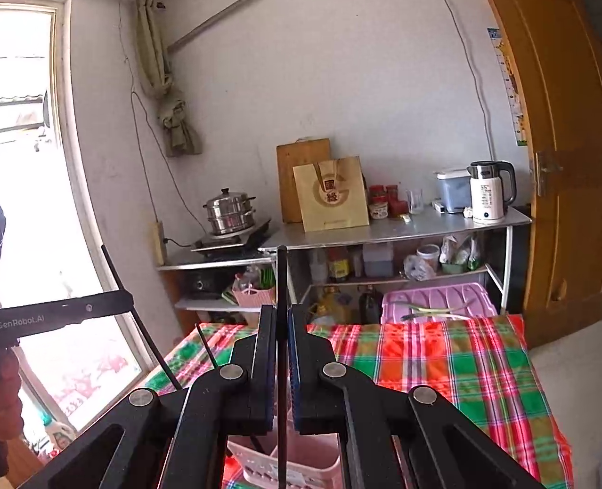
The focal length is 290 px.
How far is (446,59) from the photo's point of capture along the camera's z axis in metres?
1.164

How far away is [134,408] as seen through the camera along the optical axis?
5.7 cm

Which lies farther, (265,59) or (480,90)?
(265,59)

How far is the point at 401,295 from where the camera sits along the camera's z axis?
4.665ft

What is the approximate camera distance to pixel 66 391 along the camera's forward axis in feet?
4.316

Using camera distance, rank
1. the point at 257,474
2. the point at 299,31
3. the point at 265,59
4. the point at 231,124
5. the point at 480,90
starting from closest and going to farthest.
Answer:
the point at 257,474 < the point at 480,90 < the point at 299,31 < the point at 265,59 < the point at 231,124

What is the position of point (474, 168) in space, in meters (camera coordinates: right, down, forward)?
(0.701, -0.297, 0.985)

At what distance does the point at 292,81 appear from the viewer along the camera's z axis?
1.440 m

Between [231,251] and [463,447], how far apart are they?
1375 mm

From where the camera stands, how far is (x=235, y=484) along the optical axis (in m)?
0.286

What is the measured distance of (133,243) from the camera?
1326 mm

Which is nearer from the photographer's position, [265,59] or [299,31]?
[299,31]

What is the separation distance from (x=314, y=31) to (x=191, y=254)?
1448 mm

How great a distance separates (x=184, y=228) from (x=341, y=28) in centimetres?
152.0

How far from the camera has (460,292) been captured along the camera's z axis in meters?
1.278

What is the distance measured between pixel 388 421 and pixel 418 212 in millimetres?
1423

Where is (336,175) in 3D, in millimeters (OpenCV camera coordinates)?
(161, -309, 1281)

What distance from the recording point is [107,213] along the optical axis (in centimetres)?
118.5

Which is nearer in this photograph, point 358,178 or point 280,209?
point 358,178

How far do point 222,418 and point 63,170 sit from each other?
153.8cm

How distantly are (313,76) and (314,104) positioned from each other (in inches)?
6.46

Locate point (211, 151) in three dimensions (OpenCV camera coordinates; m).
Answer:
(-0.554, -0.584, 1.685)

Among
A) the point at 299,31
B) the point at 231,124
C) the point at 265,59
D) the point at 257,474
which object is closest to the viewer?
the point at 257,474
